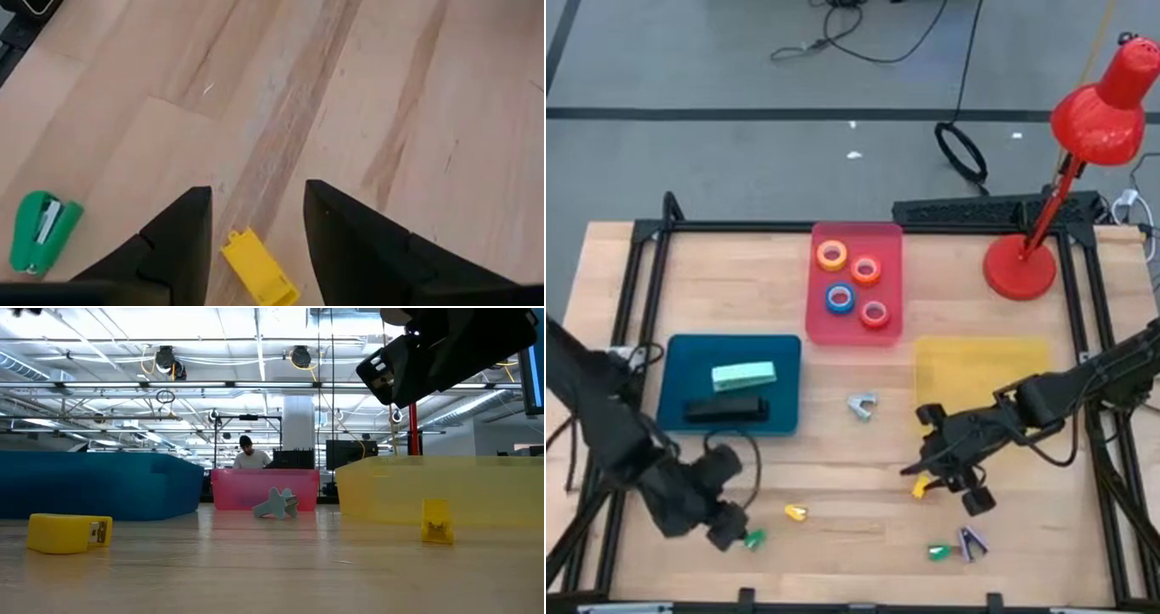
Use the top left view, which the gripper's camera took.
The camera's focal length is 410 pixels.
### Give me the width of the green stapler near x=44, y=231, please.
My estimate is 2.6 centimeters.

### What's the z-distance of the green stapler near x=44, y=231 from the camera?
19.9 centimeters from the camera.

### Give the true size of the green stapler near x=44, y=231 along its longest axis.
I'd guess 3.7 centimeters.

